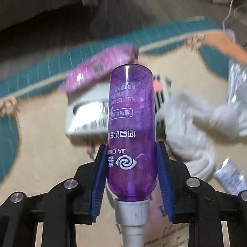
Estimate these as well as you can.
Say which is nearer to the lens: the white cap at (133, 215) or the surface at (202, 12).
white cap at (133, 215)

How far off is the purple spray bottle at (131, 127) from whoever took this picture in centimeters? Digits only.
10.8

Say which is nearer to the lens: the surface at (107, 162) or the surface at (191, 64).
surface at (107, 162)

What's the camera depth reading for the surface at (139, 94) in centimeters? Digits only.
11.3

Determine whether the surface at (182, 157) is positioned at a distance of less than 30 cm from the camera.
yes

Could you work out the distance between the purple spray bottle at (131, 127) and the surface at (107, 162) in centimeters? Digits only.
2.5

